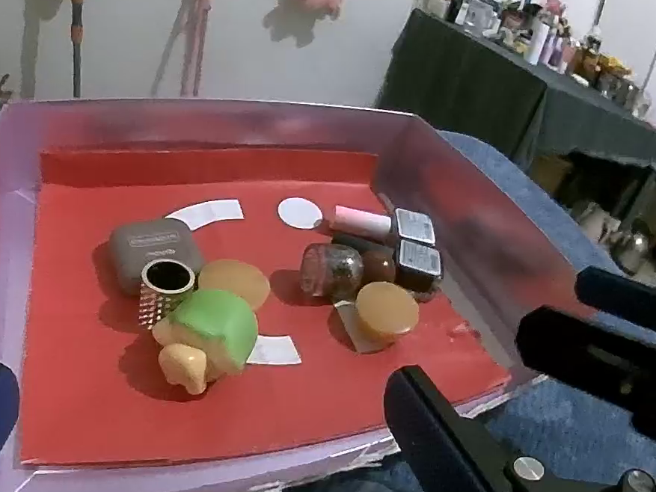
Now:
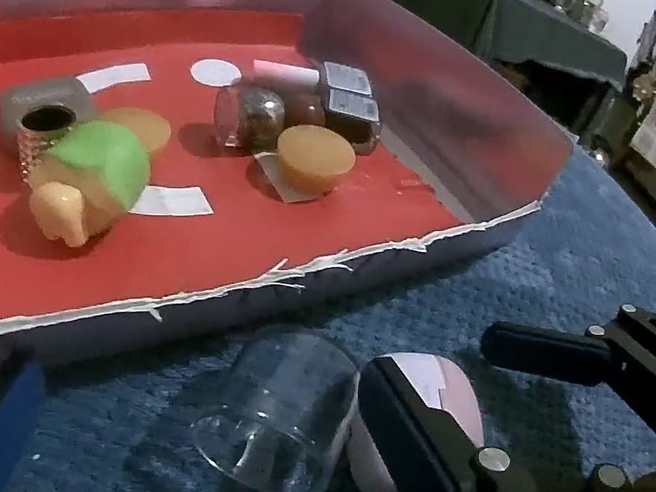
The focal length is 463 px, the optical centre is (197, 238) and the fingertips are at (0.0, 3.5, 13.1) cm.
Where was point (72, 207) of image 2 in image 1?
[197, 366]
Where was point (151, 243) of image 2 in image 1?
[254, 392]
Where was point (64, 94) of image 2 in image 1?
[173, 240]
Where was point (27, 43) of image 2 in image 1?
[130, 171]
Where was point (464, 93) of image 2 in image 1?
[510, 232]
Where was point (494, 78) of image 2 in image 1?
[536, 221]
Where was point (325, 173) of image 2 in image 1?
[394, 331]
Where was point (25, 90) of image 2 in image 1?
[136, 227]
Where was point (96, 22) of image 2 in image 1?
[192, 155]
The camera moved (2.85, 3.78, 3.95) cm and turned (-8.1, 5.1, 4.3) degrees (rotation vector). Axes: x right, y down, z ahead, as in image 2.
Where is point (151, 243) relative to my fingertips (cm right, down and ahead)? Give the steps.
Match in image 1: (254, 392)
Lens distortion: too large to triangulate
Depth ≈ 17.7 cm
Right of the camera = (x - centre x) × depth / focal length = (151 - 197) × 17.7 / 463 = -1.8 cm
Down from the camera = (y - centre y) × depth / focal length = (243 - 238) × 17.7 / 463 = 0.2 cm
From the fingertips = (right, down, depth) - fingertips = (-1.8, 0.2, 17.7) - (0.0, 3.5, 13.1) = (-1.8, -3.3, 4.6) cm
Would the fingertips close on that exact spot? no
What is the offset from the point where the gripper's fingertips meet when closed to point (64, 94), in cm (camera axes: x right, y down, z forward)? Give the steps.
Match in image 1: (173, 240)
Lens distortion: too large to triangulate
Depth ≈ 21.3 cm
Right of the camera ≈ -6.5 cm
Down from the camera ≈ -7.1 cm
From the fingertips = (right, down, depth) - fingertips = (-6.5, -7.1, 21.3) - (0.0, 3.5, 13.1) = (-6.5, -10.6, 8.2) cm
Would the fingertips close on that exact spot? no
